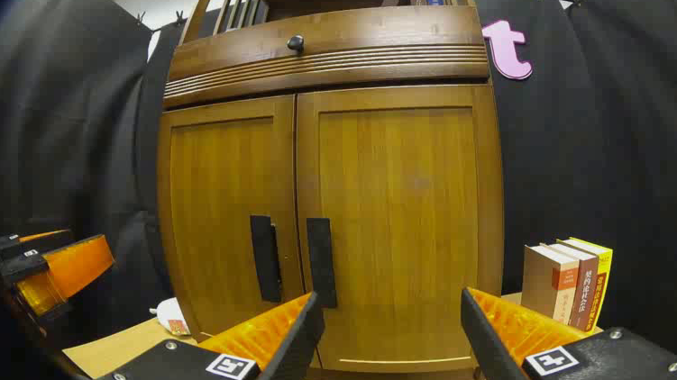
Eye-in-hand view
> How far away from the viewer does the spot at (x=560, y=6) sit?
29.1 inches
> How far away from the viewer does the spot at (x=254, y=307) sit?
17.8 inches
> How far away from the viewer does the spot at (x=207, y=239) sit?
18.4 inches
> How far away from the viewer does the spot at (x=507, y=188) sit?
33.6 inches
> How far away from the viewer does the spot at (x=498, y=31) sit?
32.3 inches
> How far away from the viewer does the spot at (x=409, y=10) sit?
14.5 inches
